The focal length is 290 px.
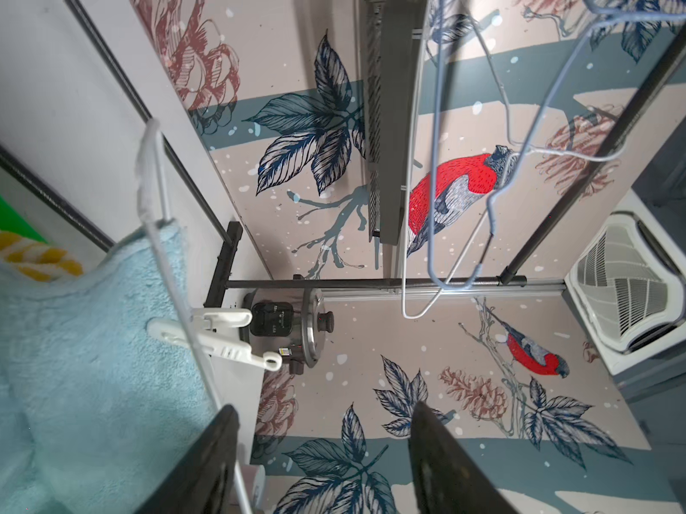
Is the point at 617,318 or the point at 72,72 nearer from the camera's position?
the point at 72,72

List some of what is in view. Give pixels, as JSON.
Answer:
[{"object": "white wire hanger", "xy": [188, 324]}]

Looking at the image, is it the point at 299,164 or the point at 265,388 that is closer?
the point at 299,164

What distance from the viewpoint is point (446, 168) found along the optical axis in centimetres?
68.4

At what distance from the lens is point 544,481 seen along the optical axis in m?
0.69

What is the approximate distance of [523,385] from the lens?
0.81m

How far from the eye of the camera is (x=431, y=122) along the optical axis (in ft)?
1.96

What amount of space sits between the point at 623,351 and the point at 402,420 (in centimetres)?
231.4

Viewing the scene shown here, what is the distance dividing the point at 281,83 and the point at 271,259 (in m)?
0.53

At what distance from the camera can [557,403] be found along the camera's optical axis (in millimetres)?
778

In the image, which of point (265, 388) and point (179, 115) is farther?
point (265, 388)

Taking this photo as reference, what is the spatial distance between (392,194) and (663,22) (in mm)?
479

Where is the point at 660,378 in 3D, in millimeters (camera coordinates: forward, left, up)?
(2157, -2160, -776)

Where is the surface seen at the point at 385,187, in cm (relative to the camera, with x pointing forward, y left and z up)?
(50.2, -7.0, 11.2)

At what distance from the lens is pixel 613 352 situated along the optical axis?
2.29 meters

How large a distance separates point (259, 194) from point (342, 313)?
486 mm

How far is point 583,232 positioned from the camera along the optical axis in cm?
83.8

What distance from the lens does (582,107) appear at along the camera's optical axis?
0.58m
